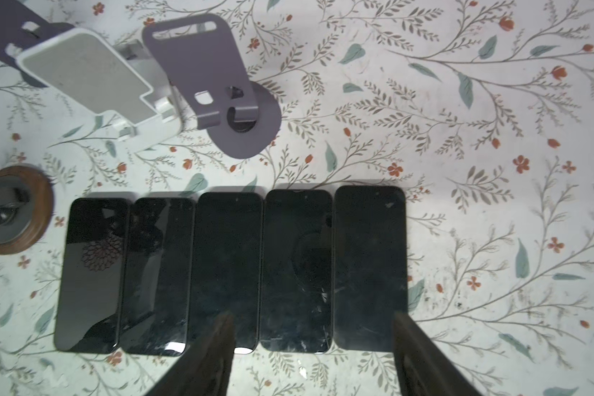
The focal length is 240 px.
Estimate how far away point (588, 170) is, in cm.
24.1
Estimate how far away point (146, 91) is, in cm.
23.9
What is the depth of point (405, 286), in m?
0.230
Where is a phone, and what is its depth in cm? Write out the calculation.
Pixel: (295, 327)
Edge pixels: (263, 271), (331, 271)
Size in the image = 331 - 263 = 68 px
Real size ≈ 6.8 cm
Depth = focal length × real size / size in the image = 240 × 6.8 / 68 = 24.0 cm
